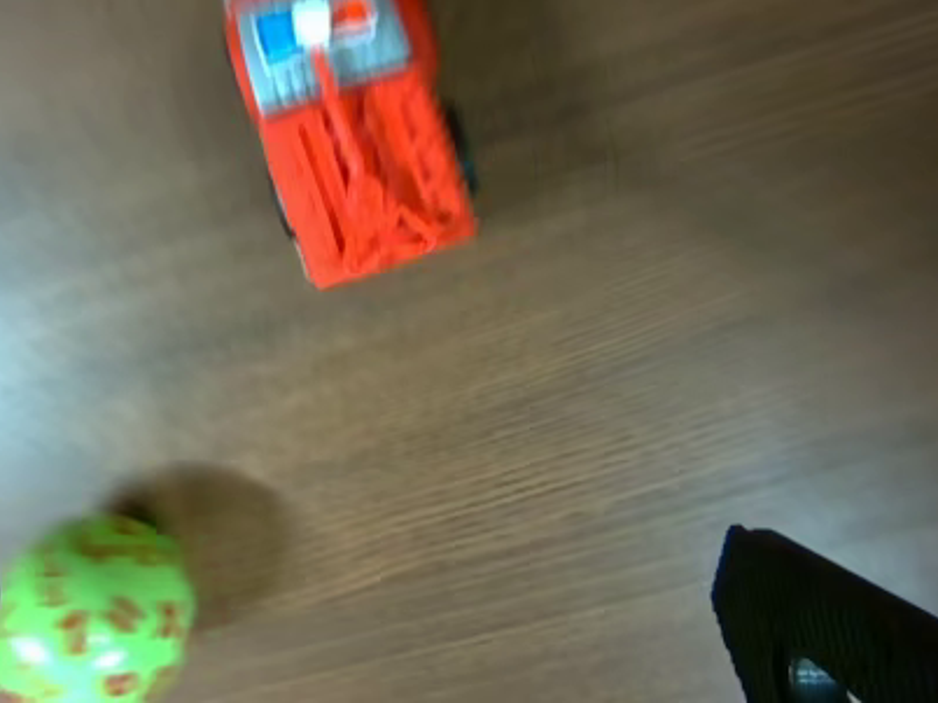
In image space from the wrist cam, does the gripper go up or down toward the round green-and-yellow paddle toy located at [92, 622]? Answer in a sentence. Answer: To face the round green-and-yellow paddle toy located at [92, 622] head-on, the arm should shift in its camera frame down.
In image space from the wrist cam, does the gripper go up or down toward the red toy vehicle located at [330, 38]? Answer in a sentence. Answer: To face the red toy vehicle located at [330, 38] head-on, the arm should shift in its camera frame up.
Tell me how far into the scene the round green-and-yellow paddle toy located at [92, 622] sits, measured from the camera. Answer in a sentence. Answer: The depth of the round green-and-yellow paddle toy located at [92, 622] is 22.6cm.
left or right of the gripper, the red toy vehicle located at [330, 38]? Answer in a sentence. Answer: For alignment with the red toy vehicle located at [330, 38], the direction of travel is left.
